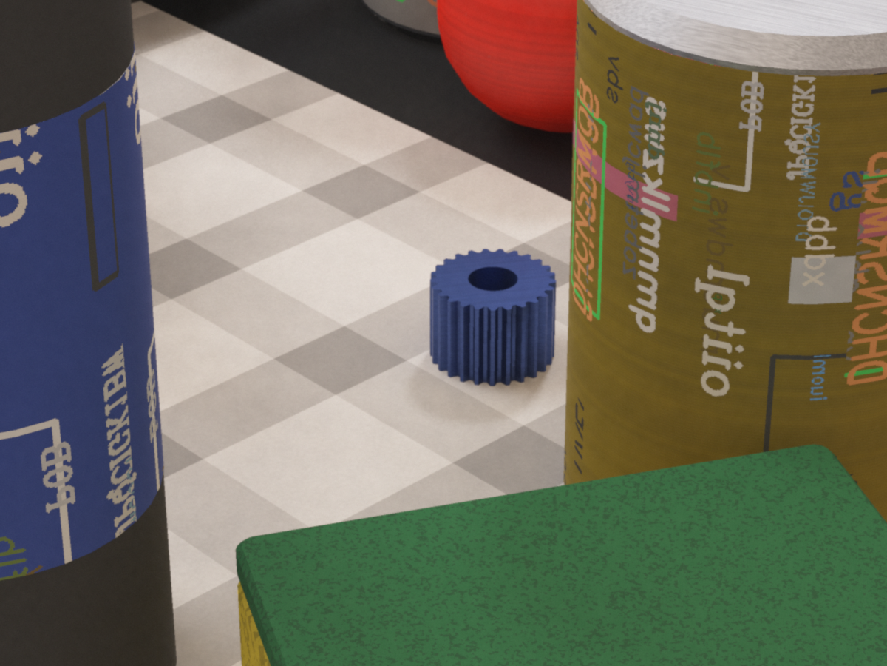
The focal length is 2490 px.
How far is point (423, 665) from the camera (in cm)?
36.4
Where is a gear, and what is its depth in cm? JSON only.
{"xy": [492, 317], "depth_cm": 50.0}
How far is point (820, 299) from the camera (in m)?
0.408
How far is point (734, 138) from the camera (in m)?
0.396
